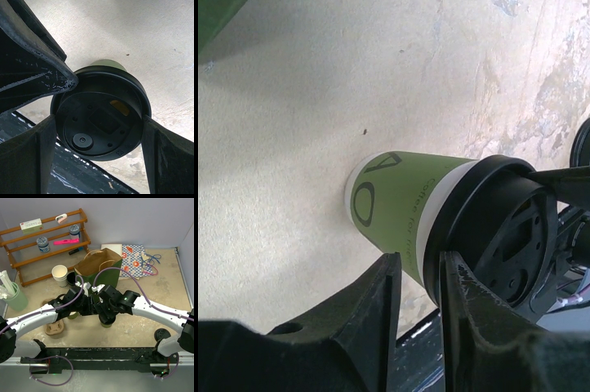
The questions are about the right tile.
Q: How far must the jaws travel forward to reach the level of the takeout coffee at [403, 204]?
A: The takeout coffee at [403, 204] is 36 millimeters ahead.
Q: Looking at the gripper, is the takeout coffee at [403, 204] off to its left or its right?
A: Left.
